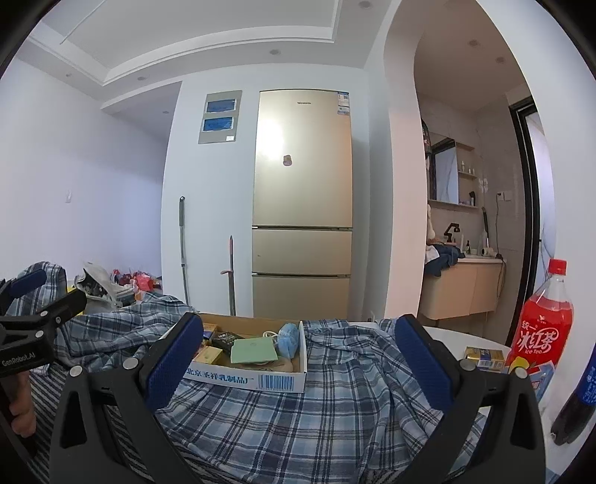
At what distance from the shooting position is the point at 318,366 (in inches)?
14.17

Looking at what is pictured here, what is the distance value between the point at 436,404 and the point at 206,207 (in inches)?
73.01

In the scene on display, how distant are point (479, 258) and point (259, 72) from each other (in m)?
2.344

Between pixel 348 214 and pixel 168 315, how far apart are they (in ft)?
3.204

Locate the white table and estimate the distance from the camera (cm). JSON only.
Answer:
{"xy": [452, 341], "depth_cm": 40.2}

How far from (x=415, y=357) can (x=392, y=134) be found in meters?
1.447

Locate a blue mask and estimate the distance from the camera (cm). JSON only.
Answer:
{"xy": [289, 337], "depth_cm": 39.4}

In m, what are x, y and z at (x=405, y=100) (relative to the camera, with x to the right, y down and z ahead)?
(0.719, -0.988, 1.163)

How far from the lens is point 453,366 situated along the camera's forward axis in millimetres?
62

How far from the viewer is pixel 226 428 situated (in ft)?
0.656

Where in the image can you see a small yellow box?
(484, 357)

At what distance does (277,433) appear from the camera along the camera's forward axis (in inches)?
7.96

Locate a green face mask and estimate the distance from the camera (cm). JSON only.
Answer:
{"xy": [253, 350], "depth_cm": 33.9}

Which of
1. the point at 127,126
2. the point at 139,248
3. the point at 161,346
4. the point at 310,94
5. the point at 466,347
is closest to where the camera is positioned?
the point at 161,346

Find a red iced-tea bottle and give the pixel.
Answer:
(540, 328)

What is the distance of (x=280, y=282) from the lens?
120.8 cm

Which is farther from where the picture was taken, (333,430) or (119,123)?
(119,123)

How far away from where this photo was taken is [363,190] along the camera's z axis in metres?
1.686

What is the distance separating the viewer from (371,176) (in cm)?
162.5

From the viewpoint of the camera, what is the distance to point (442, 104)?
5.086 feet

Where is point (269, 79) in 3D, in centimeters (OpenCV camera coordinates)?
(-24.1, -148.6, 159.9)

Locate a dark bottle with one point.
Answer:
[577, 402]

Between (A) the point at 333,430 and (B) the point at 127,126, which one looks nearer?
(A) the point at 333,430
